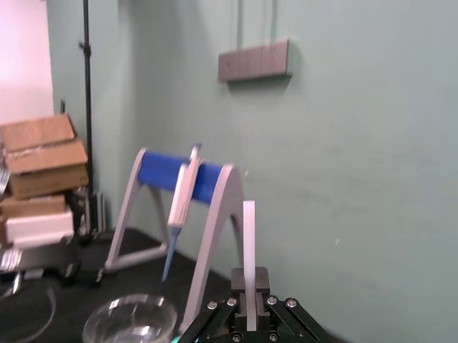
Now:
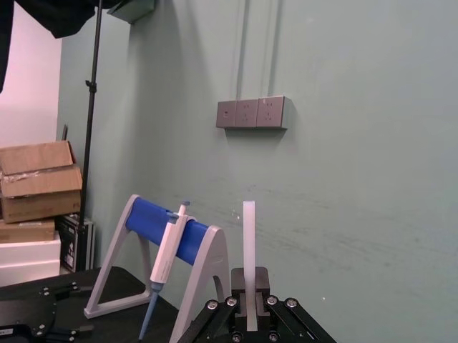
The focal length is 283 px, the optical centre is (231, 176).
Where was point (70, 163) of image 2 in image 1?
[72, 136]
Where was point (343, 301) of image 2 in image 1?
[356, 241]
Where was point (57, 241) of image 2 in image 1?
[68, 213]
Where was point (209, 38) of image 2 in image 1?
out of view
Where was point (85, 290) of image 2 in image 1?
[105, 239]
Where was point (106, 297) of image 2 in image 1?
[125, 252]
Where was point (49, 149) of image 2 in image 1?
[49, 124]
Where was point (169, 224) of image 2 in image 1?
[182, 167]
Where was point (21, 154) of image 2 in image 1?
[22, 130]
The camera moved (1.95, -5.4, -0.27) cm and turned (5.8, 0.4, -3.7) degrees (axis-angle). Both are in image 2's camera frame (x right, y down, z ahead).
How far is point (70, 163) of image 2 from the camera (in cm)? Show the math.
In image 1: (72, 136)
Lens distortion: small
With the camera's turn undone = (72, 136) rotated by (-5.8, -0.4, 3.7) degrees = (73, 155)
Parallax in y = 155 - 163 = -8 px, too small to triangulate
Estimated depth: about 171.2 cm
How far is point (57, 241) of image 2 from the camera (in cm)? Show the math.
In image 1: (68, 213)
Lens distortion: small
With the camera's turn undone = (68, 213) rotated by (-5.8, -0.4, 3.7) degrees = (60, 232)
Parallax in y = 232 - 241 = -9 px, too small to triangulate
Estimated depth: about 159.3 cm
